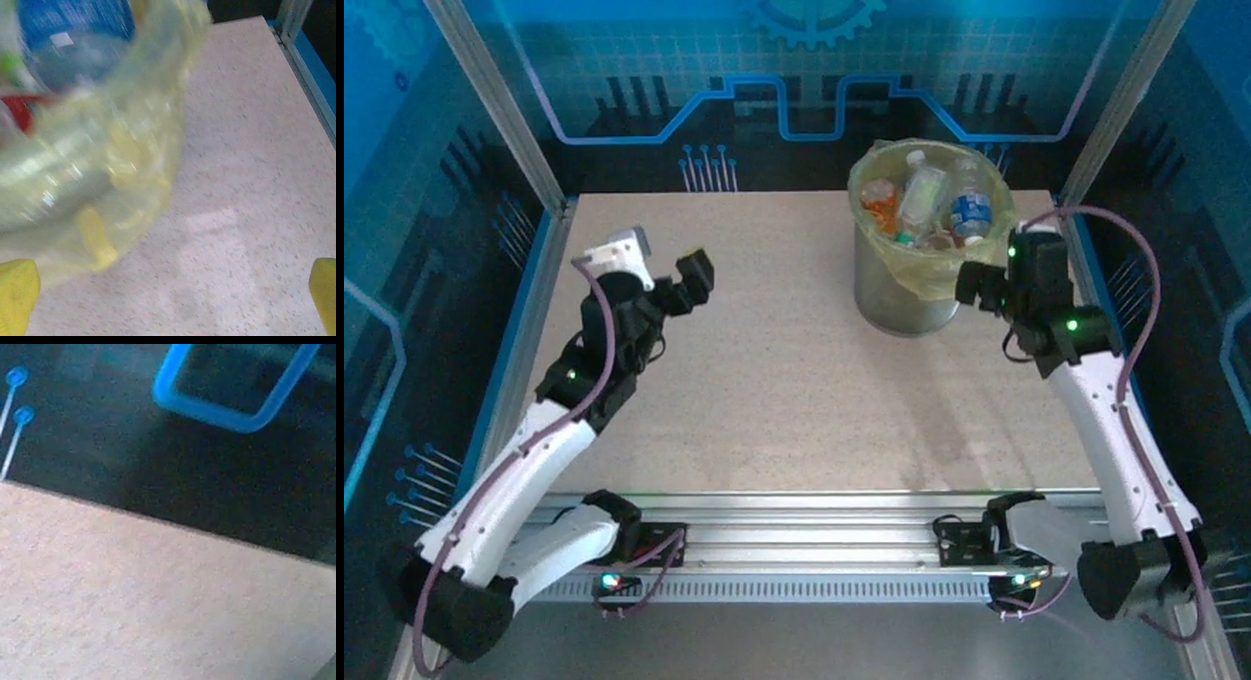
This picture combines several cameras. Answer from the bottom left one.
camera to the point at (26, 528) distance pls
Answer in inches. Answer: 22.6
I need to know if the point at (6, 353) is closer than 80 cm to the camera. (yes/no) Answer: yes
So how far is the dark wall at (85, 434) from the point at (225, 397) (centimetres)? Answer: 14.6
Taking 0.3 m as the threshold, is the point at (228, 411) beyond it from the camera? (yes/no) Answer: yes
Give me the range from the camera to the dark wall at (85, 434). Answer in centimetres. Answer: 59.4
